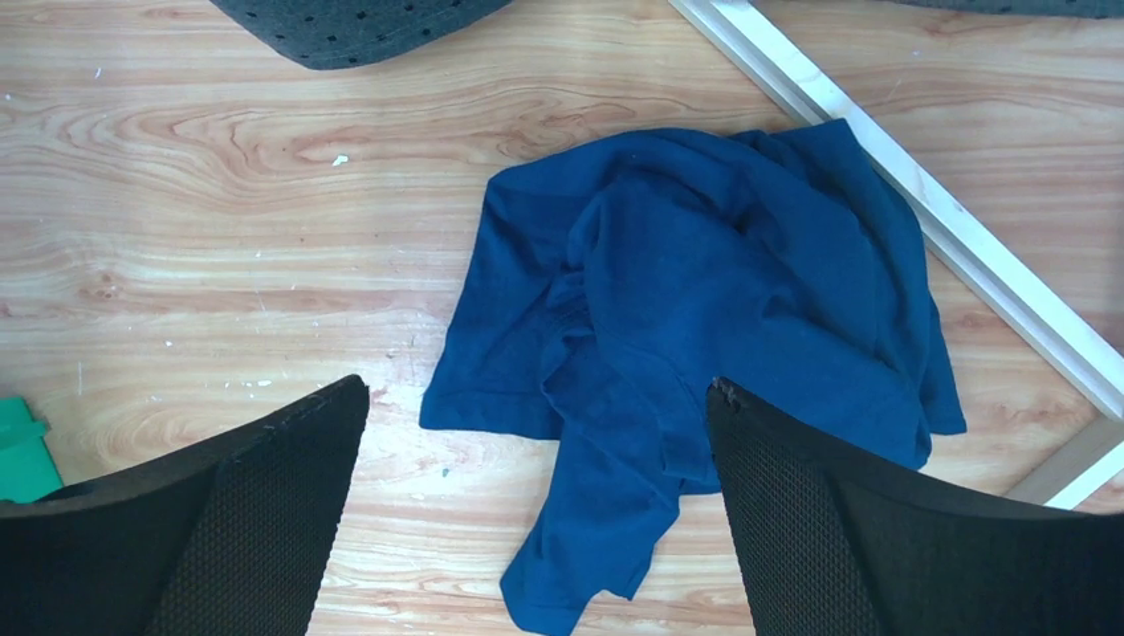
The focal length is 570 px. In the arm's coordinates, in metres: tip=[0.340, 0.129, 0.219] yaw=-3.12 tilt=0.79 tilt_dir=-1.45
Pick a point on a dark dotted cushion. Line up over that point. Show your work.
Dark dotted cushion: at (333, 33)
Spot straight below the gripper: (577, 326)
Offset right in the image: about -0.114 m
Offset up in the image: about 0.144 m
Image right, in the arm's axes = (cos(yaw), sin(yaw)) = (cos(-3.12), sin(-3.12)) = (-1.000, -0.022)
Image up, in the arm's axes = (-sin(yaw), cos(yaw)) = (0.022, -1.000)
Move = offset right * image right + offset up * image up = -0.114 * (-1.000, -0.022) + 0.144 * (0.022, -1.000) = (0.117, -0.141) m
New position = tip + move = (0.340, 0.129) + (0.117, -0.141) = (0.457, -0.012) m
Length of the move = sqrt(0.117^2 + (-0.141)^2) = 0.183 m
Already lined up (within 0.02 m)? 0.183 >= 0.02, so no
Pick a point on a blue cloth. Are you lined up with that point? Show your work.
Blue cloth: at (692, 257)
Spot straight below the gripper: (577, 326)
Offset right in the image: about 0.056 m
Offset up in the image: about 0.037 m
Image right, in the arm's axes = (cos(yaw), sin(yaw)) = (cos(-3.12), sin(-3.12)) = (-1.000, -0.022)
Image up, in the arm's axes = (-sin(yaw), cos(yaw)) = (0.022, -1.000)
Move = offset right * image right + offset up * image up = 0.056 * (-1.000, -0.022) + 0.037 * (0.022, -1.000) = (-0.055, -0.038) m
New position = tip + move = (0.340, 0.129) + (-0.055, -0.038) = (0.285, 0.091) m
Length of the move = sqrt((-0.055)^2 + (-0.038)^2) = 0.067 m
Lined up (within 0.02 m)? 0.067 >= 0.02, so no
